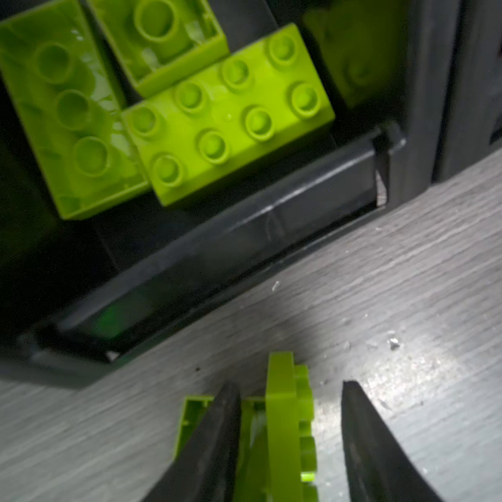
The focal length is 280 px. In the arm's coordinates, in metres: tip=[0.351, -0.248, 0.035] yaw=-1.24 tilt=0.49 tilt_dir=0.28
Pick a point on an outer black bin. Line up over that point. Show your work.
Outer black bin: at (17, 293)
Where the gripper would land: (286, 400)
Offset right in the picture ~ -0.069 m
Offset up in the picture ~ 0.037 m
Picture right, in the arm's axes = (cos(yaw), sin(yaw)) = (cos(-1.24), sin(-1.24)) = (0.325, -0.946)
Picture up, in the arm's axes = (-sin(yaw), cos(yaw)) = (0.946, 0.325)
Move = offset right * picture right + offset up * picture up = -0.069 * (0.325, -0.946) + 0.037 * (0.946, 0.325) = (0.013, 0.077) m
New position = tip + move = (0.351, -0.248) + (0.013, 0.077) = (0.364, -0.171) m
Distance to move = sqrt(0.013**2 + 0.077**2) = 0.078 m
Lined up before moving (within 0.02 m)? 0.078 >= 0.02, so no
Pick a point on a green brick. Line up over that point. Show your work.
Green brick: at (167, 40)
Where the gripper would land: (286, 400)
Offset right in the picture ~ -0.037 m
Offset up in the picture ~ 0.108 m
Picture right, in the arm's axes = (cos(yaw), sin(yaw)) = (cos(-1.24), sin(-1.24)) = (0.325, -0.946)
Picture up, in the arm's axes = (-sin(yaw), cos(yaw)) = (0.946, 0.325)
Move = offset right * picture right + offset up * picture up = -0.037 * (0.325, -0.946) + 0.108 * (0.946, 0.325) = (0.090, 0.070) m
New position = tip + move = (0.351, -0.248) + (0.090, 0.070) = (0.441, -0.178) m
Distance to move = sqrt(0.090**2 + 0.070**2) = 0.114 m
Lined up before moving (within 0.02 m)? 0.114 >= 0.02, so no
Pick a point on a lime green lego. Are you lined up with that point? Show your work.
Lime green lego: at (62, 86)
Where the gripper would land: (286, 400)
Offset right in the picture ~ -0.077 m
Offset up in the picture ~ 0.100 m
Picture right, in the arm's axes = (cos(yaw), sin(yaw)) = (cos(-1.24), sin(-1.24)) = (0.325, -0.946)
Picture up, in the arm's axes = (-sin(yaw), cos(yaw)) = (0.946, 0.325)
Move = offset right * picture right + offset up * picture up = -0.077 * (0.325, -0.946) + 0.100 * (0.946, 0.325) = (0.070, 0.105) m
New position = tip + move = (0.351, -0.248) + (0.070, 0.105) = (0.421, -0.143) m
Distance to move = sqrt(0.070**2 + 0.105**2) = 0.126 m
Lined up (within 0.02 m)? 0.126 >= 0.02, so no
